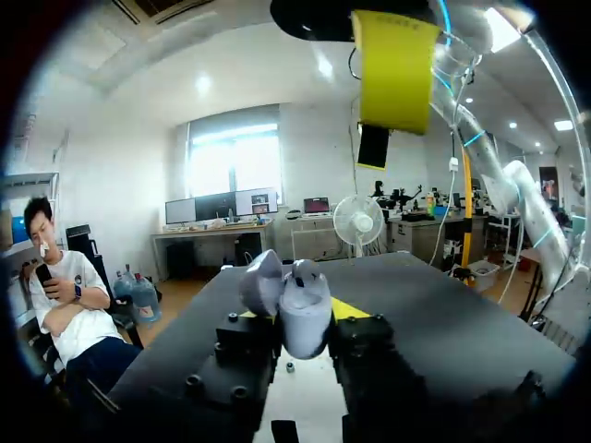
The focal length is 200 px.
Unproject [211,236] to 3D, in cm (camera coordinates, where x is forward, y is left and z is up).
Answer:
(275.8, 143.5, -16.9)

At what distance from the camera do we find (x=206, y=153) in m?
2.792

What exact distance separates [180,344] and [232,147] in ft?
10.106

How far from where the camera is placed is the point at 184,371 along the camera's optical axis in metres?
0.179

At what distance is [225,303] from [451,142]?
385.1cm

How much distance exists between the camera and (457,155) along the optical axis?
2362 millimetres

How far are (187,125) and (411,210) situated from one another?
371.2 centimetres

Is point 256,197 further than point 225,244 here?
No

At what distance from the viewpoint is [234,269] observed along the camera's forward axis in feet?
2.135

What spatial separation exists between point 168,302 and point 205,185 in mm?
1938

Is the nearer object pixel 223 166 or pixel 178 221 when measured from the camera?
pixel 178 221

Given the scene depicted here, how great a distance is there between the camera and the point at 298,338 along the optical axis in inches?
2.79

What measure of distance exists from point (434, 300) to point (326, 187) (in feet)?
8.545

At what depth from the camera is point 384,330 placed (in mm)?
63

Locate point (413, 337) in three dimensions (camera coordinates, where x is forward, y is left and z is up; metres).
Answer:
(0.232, -0.171, -0.175)

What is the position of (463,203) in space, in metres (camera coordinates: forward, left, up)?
(2.357, -2.575, 0.361)

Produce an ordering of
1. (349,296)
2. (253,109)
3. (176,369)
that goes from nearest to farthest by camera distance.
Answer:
(176,369)
(349,296)
(253,109)

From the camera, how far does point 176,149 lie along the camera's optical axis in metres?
2.673

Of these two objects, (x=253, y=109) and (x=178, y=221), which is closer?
(x=178, y=221)

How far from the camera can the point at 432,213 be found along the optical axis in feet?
4.955

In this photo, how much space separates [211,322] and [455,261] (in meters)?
1.912

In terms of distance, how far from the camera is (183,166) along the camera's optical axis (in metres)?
2.721

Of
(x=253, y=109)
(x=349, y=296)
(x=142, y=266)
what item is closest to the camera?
(x=349, y=296)
